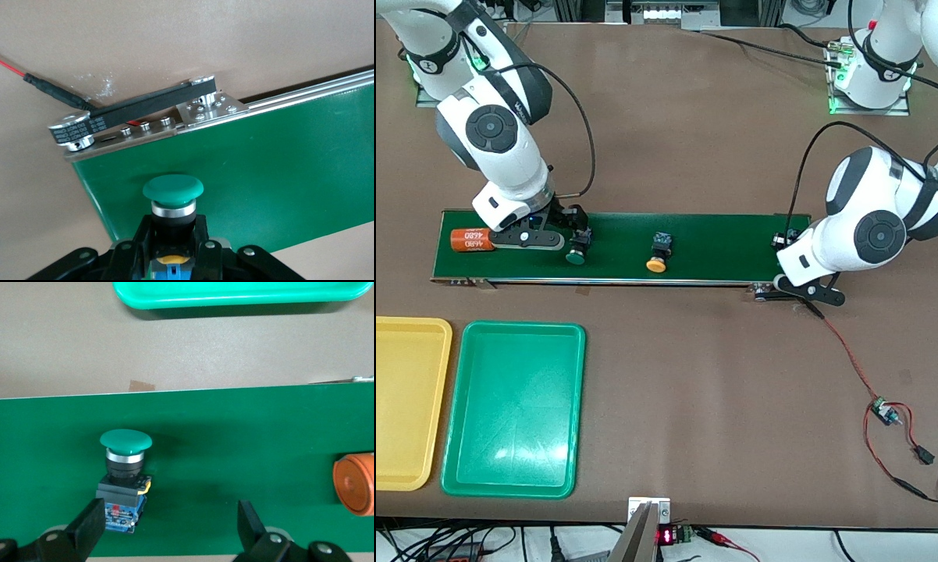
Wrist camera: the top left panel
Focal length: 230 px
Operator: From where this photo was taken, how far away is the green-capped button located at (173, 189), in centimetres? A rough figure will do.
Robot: 14cm.
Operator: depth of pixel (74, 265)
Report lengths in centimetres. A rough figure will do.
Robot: 10cm.
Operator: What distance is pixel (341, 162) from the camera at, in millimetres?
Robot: 194mm.
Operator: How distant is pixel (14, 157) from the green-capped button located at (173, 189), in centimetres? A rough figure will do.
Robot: 17cm.
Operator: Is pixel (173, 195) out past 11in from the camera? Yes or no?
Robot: No.
